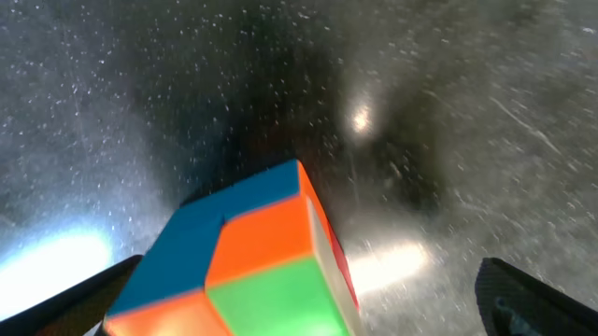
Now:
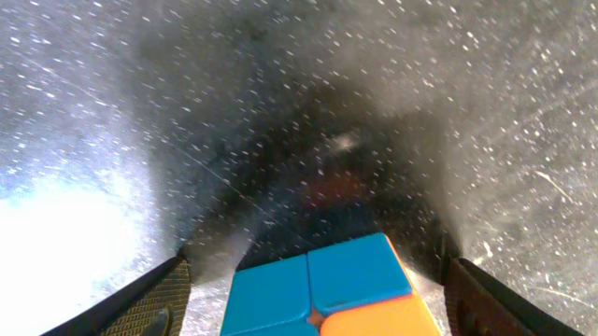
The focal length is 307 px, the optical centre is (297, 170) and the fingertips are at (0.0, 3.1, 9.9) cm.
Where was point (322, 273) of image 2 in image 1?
[237, 196]
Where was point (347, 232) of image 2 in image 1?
[264, 164]
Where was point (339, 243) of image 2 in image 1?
[258, 173]
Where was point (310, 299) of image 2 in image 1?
[223, 214]
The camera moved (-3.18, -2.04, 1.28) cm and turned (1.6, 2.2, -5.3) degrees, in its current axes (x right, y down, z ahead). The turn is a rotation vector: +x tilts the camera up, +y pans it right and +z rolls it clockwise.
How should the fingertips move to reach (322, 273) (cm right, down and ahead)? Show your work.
Same point in image 1: (237, 196)
Lens distortion: small
Corrected for the turn = (237, 196) rotated by (-1.6, -2.2, 5.3) degrees = (222, 199)
Disparity in x = 222 - 322 = -100 px
Pixels from centre = 222 - 297 = -75 px
Depth = (focal length * move right - pixels from centre * move ahead) / disparity = (307 * (-3.18) - (-75) * 1.28) / (-100) = (-976.26 - (-96)) / (-100) = -880.26 / (-100) = 8.8 cm
Right of the camera = (x - centre x) * depth / focal length = (322 - 297) * 8.8 / 307 = 0.7 cm
Down from the camera = (y - centre y) * depth / focal length = (273 - 170) * 8.8 / 307 = 3.0 cm
Offset = (right, down, depth) - fingertips = (0.7, 3.0, 8.8) - (0.0, 3.1, 9.9) = (0.7, -0.1, -1.1) cm
If I closed now, would that point be between the fingertips? yes
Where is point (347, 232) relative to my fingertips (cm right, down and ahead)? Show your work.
Same point in image 1: (264, 164)
Lens distortion: small
Corrected for the turn = (264, 164) rotated by (-1.6, -2.2, 5.3) degrees = (252, 169)
Disparity in x = 252 - 347 = -95 px
Pixels from centre = 252 - 297 = -45 px
Depth = (focal length * move right - pixels from centre * move ahead) / disparity = (307 * (-3.18) - (-45) * 1.28) / (-95) = (-976.26 - (-57.6)) / (-95) = -918.66 / (-95) = 9.7 cm
Right of the camera = (x - centre x) * depth / focal length = (347 - 297) * 9.7 / 307 = 1.6 cm
Down from the camera = (y - centre y) * depth / focal length = (232 - 170) * 9.7 / 307 = 2.0 cm
Offset = (right, down, depth) - fingertips = (1.6, 2.0, 9.7) - (0.0, 3.1, 9.9) = (1.6, -1.1, -0.2) cm
If I closed now, would that point be between the fingertips? maybe
